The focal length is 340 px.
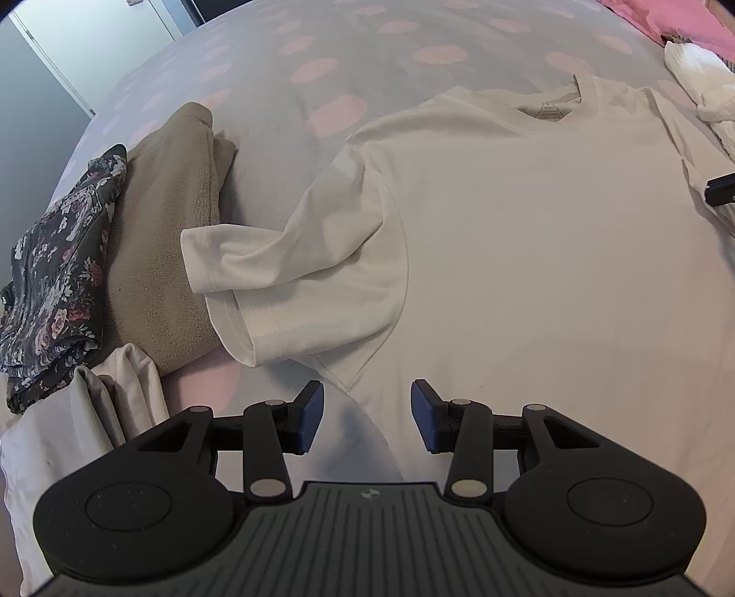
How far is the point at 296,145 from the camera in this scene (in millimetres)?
328

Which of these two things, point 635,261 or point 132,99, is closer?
point 635,261

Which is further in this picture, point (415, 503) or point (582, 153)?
point (582, 153)

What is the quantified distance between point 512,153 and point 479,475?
0.282 metres

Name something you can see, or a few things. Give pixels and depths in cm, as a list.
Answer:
- white T-shirt (528, 239): 22.8 cm
- folded beige garment (170, 221): 23.0 cm
- bed (368, 60): 38.5 cm

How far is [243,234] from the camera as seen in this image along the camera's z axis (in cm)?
19.9

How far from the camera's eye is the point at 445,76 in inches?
13.20

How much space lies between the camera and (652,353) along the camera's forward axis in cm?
17.4

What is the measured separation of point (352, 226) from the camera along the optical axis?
0.866ft

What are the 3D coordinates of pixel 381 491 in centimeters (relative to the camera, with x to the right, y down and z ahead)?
(0.2, 3.6, 5.9)

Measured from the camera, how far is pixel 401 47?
1.269 feet

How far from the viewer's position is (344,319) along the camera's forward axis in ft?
0.723

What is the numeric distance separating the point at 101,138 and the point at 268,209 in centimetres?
73.2

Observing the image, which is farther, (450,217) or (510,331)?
(450,217)

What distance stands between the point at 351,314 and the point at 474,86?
30.1cm

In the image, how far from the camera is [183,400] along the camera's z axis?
0.778 feet

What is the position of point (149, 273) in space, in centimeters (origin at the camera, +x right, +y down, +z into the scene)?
(-16.4, -2.3, 21.7)

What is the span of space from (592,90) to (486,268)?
0.966 ft
